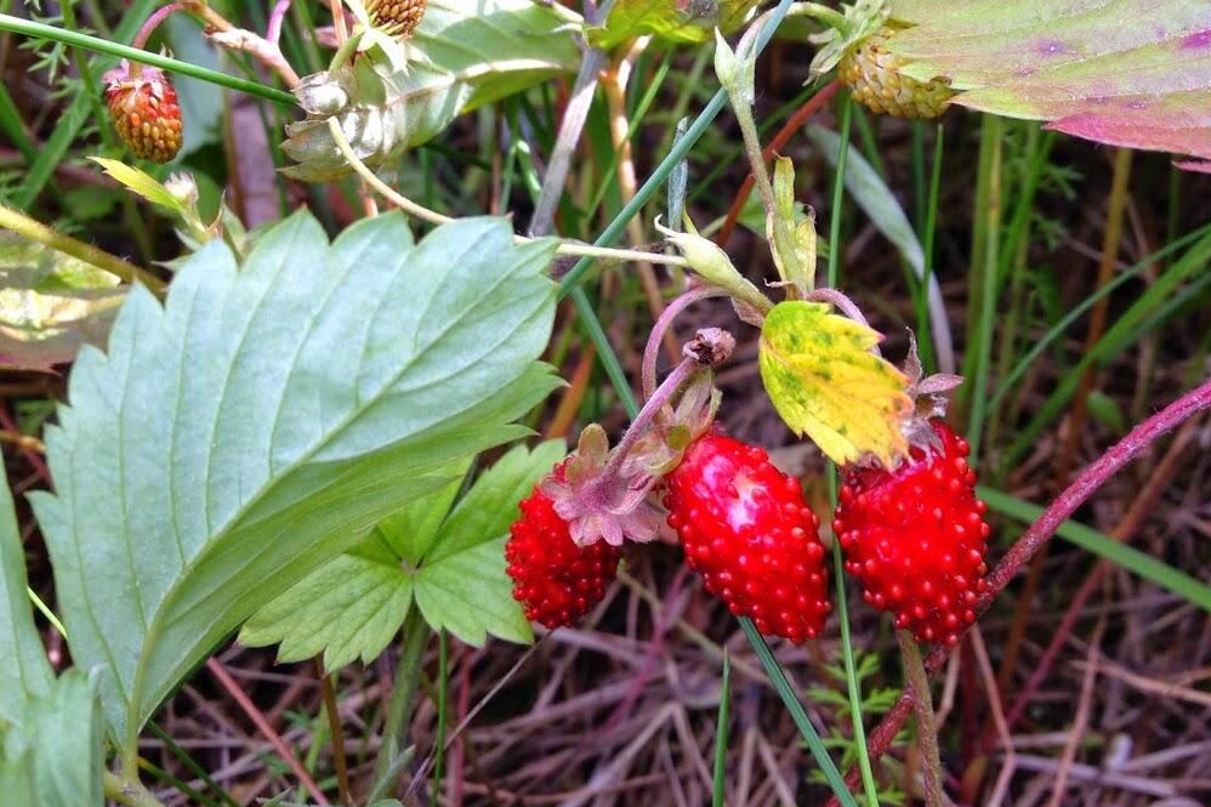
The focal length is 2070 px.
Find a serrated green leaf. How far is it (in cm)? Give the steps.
Pixel: (277, 426)
Opposite edges: (62, 598), (511, 238)
Span in pixels = sqrt((511 - 62)^2 + (598 - 238)^2) = 576 px
True span: about 4.4 cm
Depth = focal length * true span / span in pixels = 2070 * 4.4 / 576 = 15.8 cm
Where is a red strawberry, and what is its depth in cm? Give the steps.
Pixel: (919, 536)
Opposite edges: (910, 450), (930, 641)
Span in pixels = sqrt((930 - 910)^2 + (641 - 450)^2) = 192 px
True span: about 1.5 cm
Depth = focal length * true span / span in pixels = 2070 * 1.5 / 192 = 16.2 cm
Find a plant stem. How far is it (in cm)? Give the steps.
Pixel: (445, 217)
Opposite edges: (331, 137), (681, 266)
Span in pixels = sqrt((681 - 331)^2 + (266 - 137)^2) = 373 px
True span: about 3.2 cm
Depth = focal length * true span / span in pixels = 2070 * 3.2 / 373 = 17.8 cm
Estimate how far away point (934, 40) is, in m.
0.183
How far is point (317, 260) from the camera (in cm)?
16.0
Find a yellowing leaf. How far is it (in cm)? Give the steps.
Pixel: (834, 381)
Opposite edges: (771, 311), (899, 458)
Span in pixels = sqrt((899 - 771)^2 + (458 - 311)^2) = 195 px
True span: about 1.5 cm
Depth = focal length * true span / span in pixels = 2070 * 1.5 / 195 = 15.9 cm
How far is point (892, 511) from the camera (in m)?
0.158
